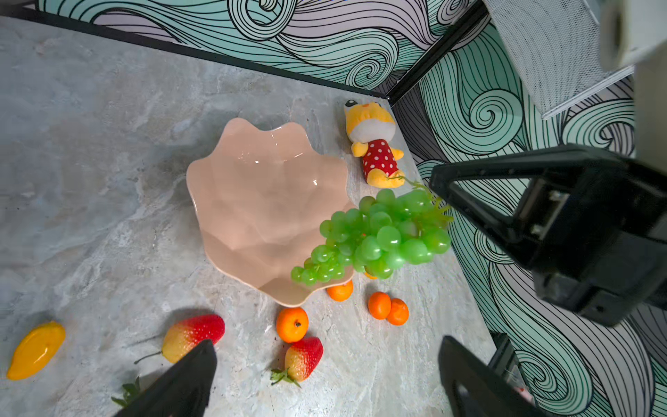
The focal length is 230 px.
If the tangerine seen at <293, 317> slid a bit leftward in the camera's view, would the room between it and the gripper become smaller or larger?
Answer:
Larger.
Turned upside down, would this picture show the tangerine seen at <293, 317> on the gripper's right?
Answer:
Yes.
